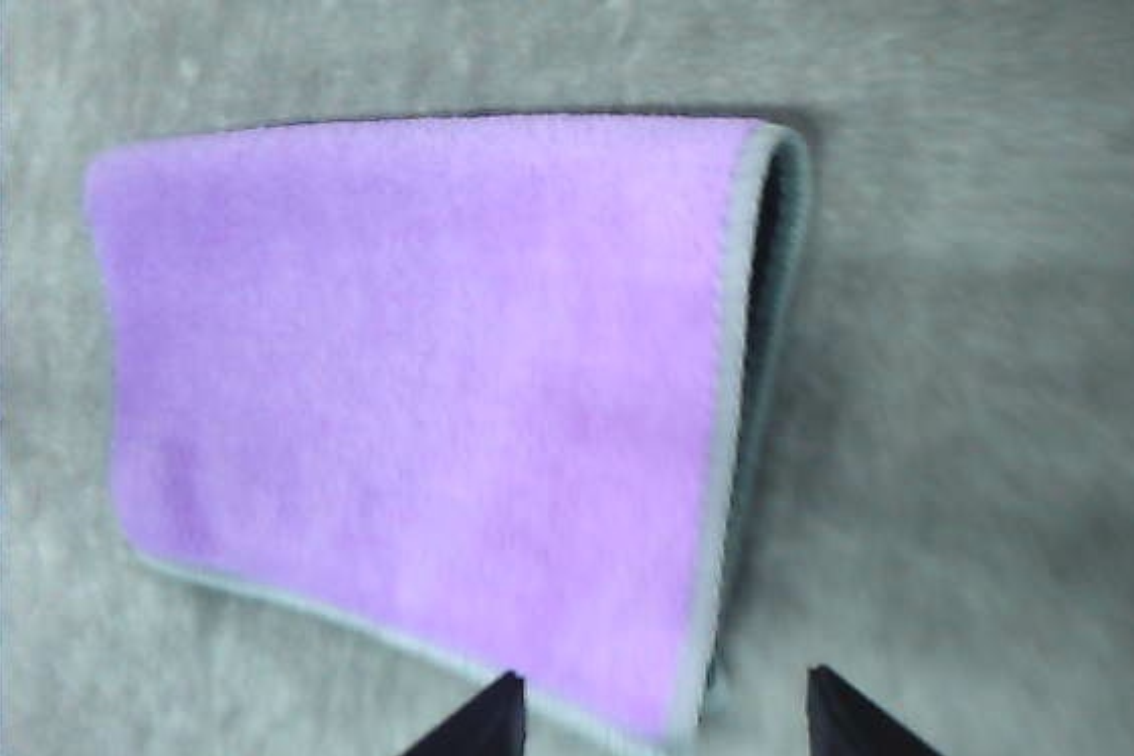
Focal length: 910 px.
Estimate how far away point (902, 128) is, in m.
0.171
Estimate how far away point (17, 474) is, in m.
0.362
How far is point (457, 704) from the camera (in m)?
0.231
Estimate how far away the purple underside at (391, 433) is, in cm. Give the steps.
Actual size ~ 12.5 cm
Edge pixels: (371, 624), (425, 120)
Size in the image = sqrt((425 - 371)**2 + (624 - 120)**2) = 507 px
Distance from the camera = focal length * actual size / size in the image = 910 * 12.5 / 507 = 22.4 cm
